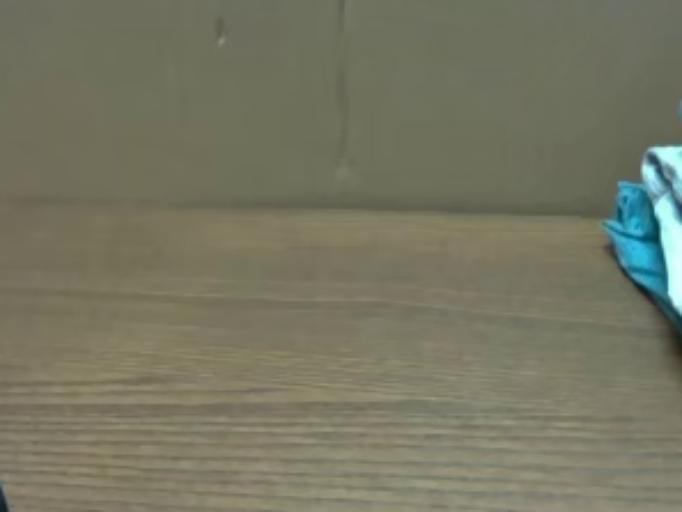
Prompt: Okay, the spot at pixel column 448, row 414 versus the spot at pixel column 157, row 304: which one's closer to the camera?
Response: the spot at pixel column 448, row 414

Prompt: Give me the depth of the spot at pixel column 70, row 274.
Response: 57.8 centimeters

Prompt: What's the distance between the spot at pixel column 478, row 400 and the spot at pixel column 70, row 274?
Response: 33.7 centimeters

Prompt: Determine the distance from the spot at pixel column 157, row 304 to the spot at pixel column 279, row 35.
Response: 23.5 centimeters

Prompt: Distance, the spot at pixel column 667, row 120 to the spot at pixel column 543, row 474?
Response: 33.9 centimeters

